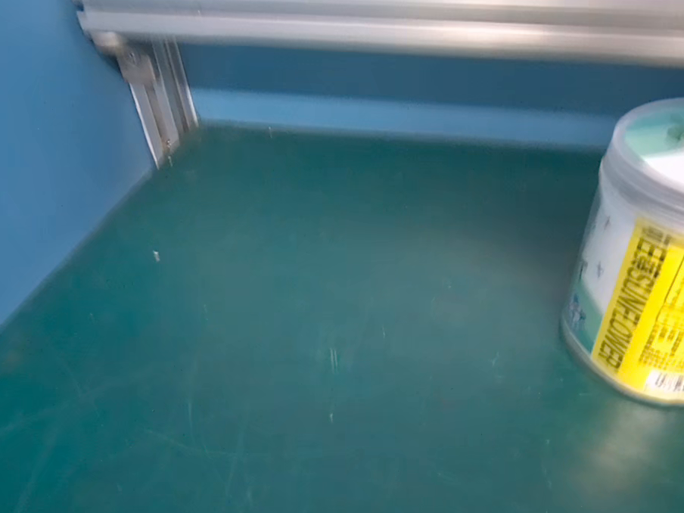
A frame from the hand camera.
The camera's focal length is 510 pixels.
**Question:** What is the depth value of the surface at 111,330, in m? Leave out the unit.
**Answer:** 0.257

**Question:** Give me the range from the camera to the surface at 539,455. In m, please. Leave out the unit.
**Answer:** 0.178

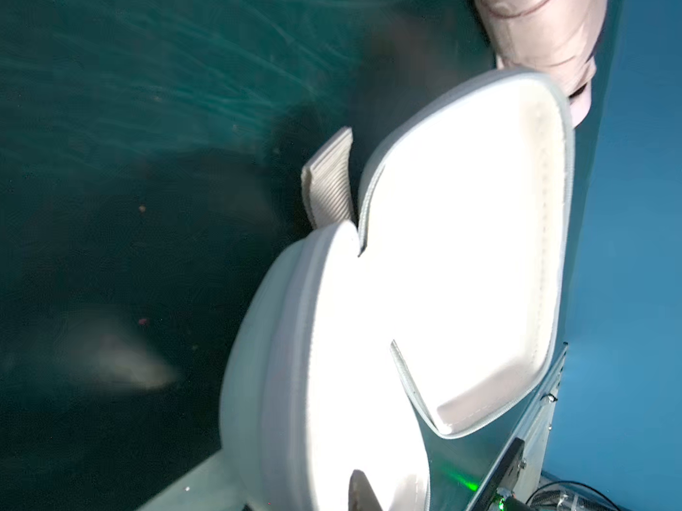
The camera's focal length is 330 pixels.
**Question:** What is the depth value of the surface at 189,186, in m? Leave out the unit.
**Answer:** 0.077

**Question:** Give me the range from the camera to the surface at 554,8. In m, please. Leave out the unit.
**Answer:** 0.159

